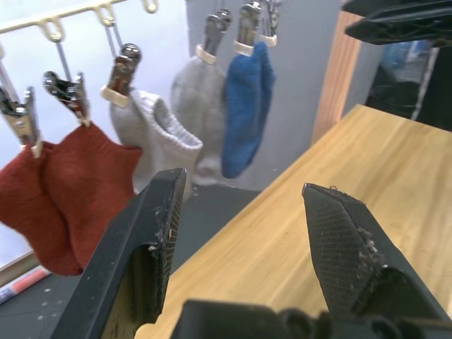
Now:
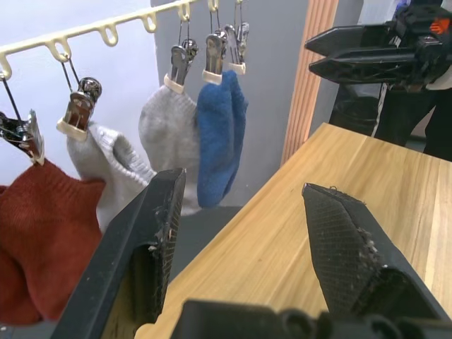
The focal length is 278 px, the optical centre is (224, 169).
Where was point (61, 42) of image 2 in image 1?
[107, 7]
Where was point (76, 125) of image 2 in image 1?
[119, 91]
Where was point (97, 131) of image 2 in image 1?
[139, 95]
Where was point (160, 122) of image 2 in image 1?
[191, 92]
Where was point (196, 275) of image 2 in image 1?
[223, 245]
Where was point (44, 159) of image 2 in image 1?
[90, 122]
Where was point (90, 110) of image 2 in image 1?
[132, 75]
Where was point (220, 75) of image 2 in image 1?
[251, 47]
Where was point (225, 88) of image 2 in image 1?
[255, 60]
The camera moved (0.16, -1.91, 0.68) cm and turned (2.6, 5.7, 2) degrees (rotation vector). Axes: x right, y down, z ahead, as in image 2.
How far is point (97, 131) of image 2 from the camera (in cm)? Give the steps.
Same point in image 1: (139, 95)
Lens distortion: small
Corrected for the turn = (139, 95) rotated by (-2.6, -5.7, -2) degrees = (106, 109)
Parallax in y = 109 - 131 = -22 px
Pixels from centre = 109 - 169 = -60 px
Depth = (focal length * move down - pixels from centre * move ahead) / parallax = (278 * (-1.91) - (-60) * 0.68) / (-22) = (-530.98 - (-40.8)) / (-22) = -490.18 / (-22) = 22.3 cm
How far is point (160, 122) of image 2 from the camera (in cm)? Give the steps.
Same point in image 1: (191, 92)
Lens distortion: small
Corrected for the turn = (191, 92) rotated by (-2.6, -5.7, -2) degrees = (161, 106)
Parallax in y = 106 - 122 = -16 px
Pixels from centre = 106 - 169 = -63 px
Depth = (focal length * move down - pixels from centre * move ahead) / parallax = (278 * (-1.91) - (-63) * 0.68) / (-16) = (-530.98 - (-42.84)) / (-16) = -488.14 / (-16) = 30.5 cm
